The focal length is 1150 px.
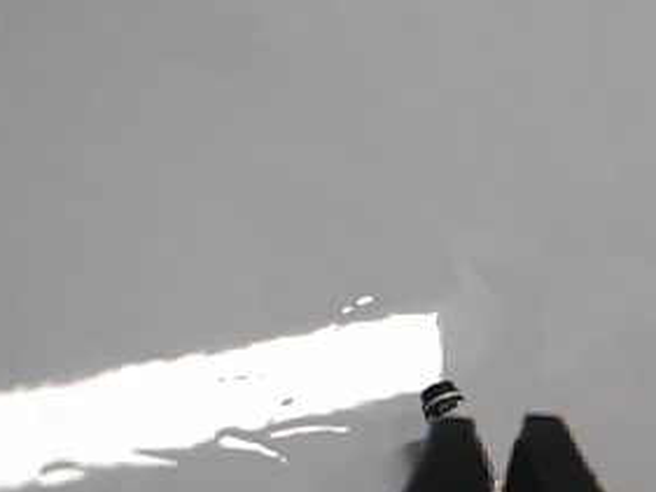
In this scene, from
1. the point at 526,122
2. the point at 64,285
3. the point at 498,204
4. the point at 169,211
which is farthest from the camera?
the point at 526,122

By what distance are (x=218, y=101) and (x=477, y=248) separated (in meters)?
0.124

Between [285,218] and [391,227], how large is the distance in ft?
0.144

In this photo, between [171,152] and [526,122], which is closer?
[171,152]

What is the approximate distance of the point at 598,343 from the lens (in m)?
0.467

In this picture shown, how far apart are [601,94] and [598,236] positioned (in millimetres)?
93

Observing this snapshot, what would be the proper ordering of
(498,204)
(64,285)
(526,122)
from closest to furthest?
(64,285)
(498,204)
(526,122)

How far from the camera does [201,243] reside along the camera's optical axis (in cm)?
44.5

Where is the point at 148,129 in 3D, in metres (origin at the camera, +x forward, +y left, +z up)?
(0.469, 0.070, 0.047)

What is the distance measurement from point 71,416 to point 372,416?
10.2cm

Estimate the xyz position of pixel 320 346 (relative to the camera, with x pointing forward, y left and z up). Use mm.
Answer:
(432, 2, -37)

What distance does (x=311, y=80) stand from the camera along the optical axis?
51.0cm

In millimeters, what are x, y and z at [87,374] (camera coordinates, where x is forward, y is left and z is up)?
(402, 78, -42)

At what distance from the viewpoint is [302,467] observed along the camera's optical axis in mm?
402

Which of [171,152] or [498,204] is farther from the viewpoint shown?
[498,204]

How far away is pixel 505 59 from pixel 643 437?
203 mm

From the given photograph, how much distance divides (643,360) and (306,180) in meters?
0.158

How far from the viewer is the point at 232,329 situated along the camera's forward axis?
427 millimetres

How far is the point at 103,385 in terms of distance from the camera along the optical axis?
40.1 cm

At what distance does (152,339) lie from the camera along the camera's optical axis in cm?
41.6

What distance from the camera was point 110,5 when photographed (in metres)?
0.502

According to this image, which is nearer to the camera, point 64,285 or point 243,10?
point 64,285

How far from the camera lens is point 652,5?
0.619 m
